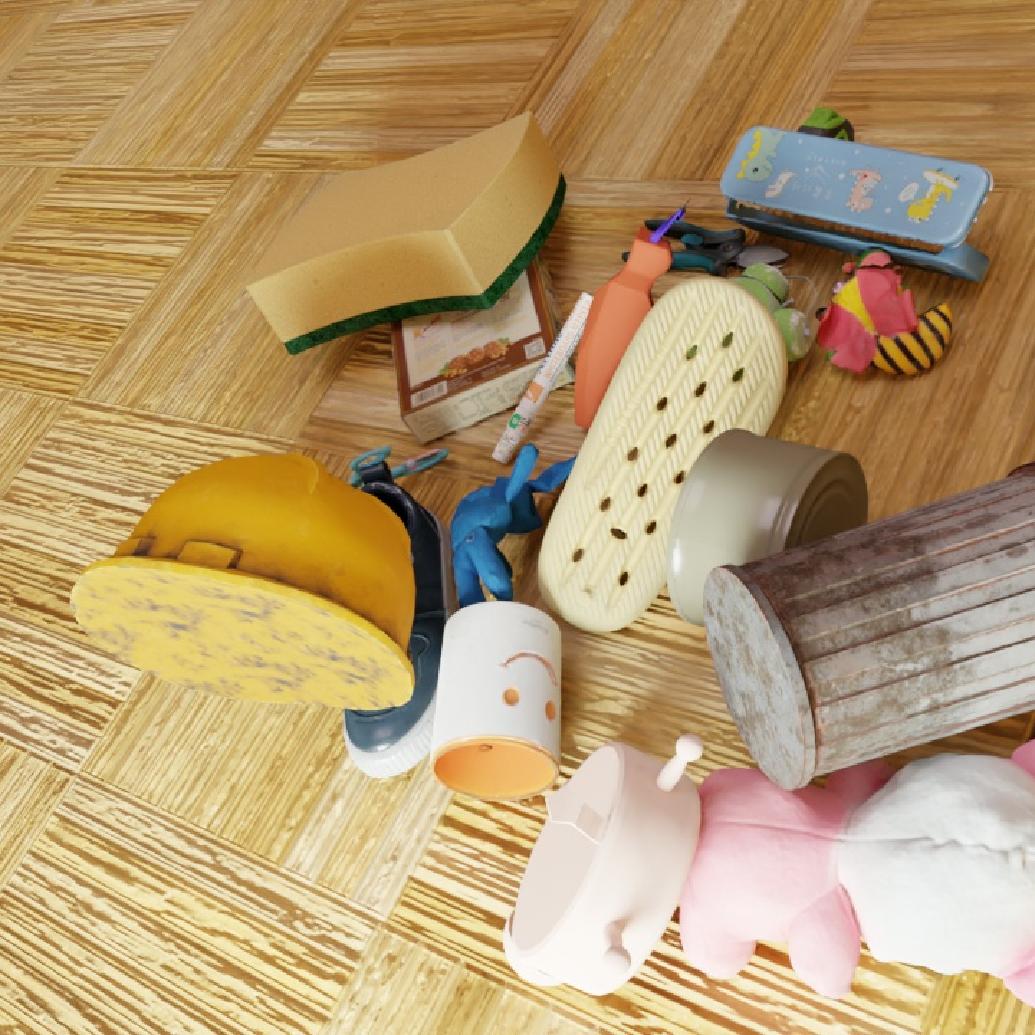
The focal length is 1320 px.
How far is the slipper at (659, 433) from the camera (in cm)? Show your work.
Opposite edges: (744, 289), (576, 628)
Physical span across the line of sight ~ 26.5 cm
Span in the image = sqrt((744 - 576)**2 + (628 - 289)**2) = 378 px
Depth = focal length * physical span / span in the image = 1320 * 26.5 / 378 = 92.5 cm
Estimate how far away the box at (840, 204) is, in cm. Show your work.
Opposite edges: (724, 168), (974, 223)
Physical span across the line of sight ~ 18.8 cm
Span in the image = sqrt((974 - 724)**2 + (223 - 168)**2) = 256 px
Depth = focal length * physical span / span in the image = 1320 * 18.8 / 256 = 96.9 cm
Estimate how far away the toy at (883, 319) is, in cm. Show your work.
Opposite edges: (818, 313), (950, 314)
Physical span across the line of sight ~ 9.3 cm
Span in the image = sqrt((950 - 818)**2 + (314 - 313)**2) = 132 px
Depth = focal length * physical span / span in the image = 1320 * 9.3 / 132 = 93.0 cm
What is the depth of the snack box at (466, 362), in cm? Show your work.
Opposite edges: (397, 392), (556, 318)
Physical span across the line of sight ~ 14.7 cm
Span in the image = sqrt((556 - 397)**2 + (392 - 318)**2) = 175 px
Depth = focal length * physical span / span in the image = 1320 * 14.7 / 175 = 110.9 cm
